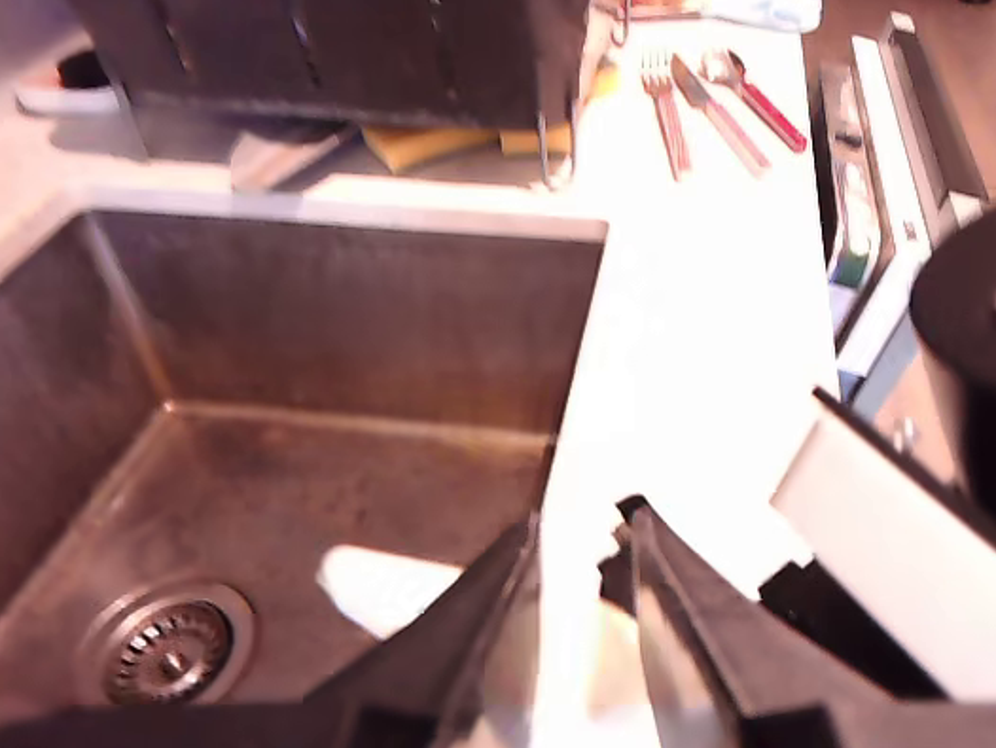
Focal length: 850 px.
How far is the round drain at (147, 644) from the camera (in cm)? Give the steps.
Actual size ≈ 10.5 cm
Opposite edges: (81, 647), (251, 641)
Apparent size = √((251 − 81)² + (647 − 641)²) = 170 px
Distance from the camera = focal length × actual size / apparent size = 850 × 10.5 / 170 = 52.5 cm
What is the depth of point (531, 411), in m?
0.636
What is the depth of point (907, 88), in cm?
80.0
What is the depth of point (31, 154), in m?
0.603
